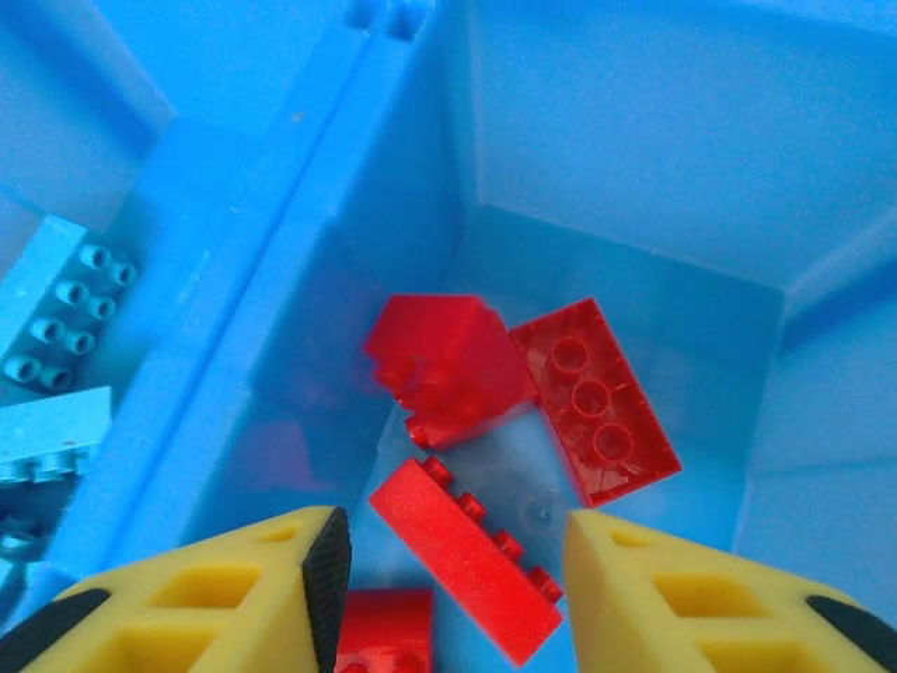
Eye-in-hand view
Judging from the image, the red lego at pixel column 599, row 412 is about 6.2 cm long.
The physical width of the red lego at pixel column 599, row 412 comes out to 3.0 cm.
